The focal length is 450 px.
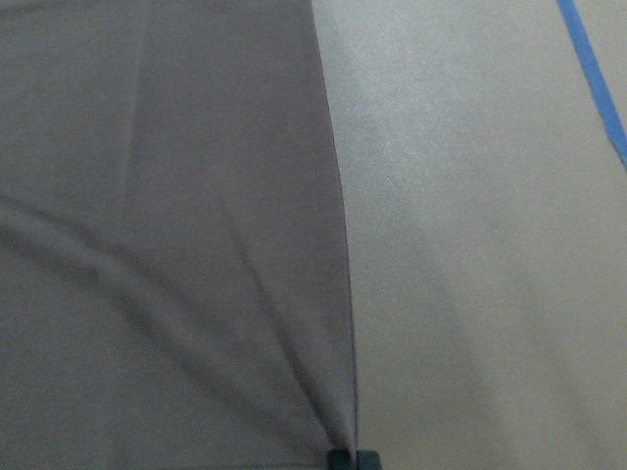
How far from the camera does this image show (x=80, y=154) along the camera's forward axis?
27.5 centimetres

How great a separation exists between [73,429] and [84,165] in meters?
0.147

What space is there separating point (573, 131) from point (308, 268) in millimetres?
168

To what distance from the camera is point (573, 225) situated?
0.235 meters

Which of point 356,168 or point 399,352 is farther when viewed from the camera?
point 356,168

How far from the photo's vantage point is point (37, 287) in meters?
0.248

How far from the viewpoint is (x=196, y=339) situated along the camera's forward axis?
0.231m

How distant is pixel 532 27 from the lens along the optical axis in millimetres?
282

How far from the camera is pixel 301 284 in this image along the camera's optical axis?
0.236 metres

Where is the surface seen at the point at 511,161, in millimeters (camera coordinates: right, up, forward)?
(109, 40, 251)

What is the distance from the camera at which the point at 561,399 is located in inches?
8.19

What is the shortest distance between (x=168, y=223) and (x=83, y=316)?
6.5cm

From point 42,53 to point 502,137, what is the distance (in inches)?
11.96

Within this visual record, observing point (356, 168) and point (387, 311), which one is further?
point (356, 168)

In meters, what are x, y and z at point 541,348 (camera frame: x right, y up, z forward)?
(0.108, -0.055, 0.216)

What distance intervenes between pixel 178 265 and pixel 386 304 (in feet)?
0.370

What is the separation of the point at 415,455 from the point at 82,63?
308 mm

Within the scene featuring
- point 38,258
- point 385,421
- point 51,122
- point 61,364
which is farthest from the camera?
point 51,122

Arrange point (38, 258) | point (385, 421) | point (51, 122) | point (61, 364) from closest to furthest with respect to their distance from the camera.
1. point (385, 421)
2. point (61, 364)
3. point (38, 258)
4. point (51, 122)

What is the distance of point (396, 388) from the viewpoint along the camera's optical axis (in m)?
0.216

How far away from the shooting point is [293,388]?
217 millimetres

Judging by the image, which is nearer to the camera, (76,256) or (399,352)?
(399,352)

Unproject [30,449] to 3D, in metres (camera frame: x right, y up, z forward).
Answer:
(-0.139, -0.106, 0.220)
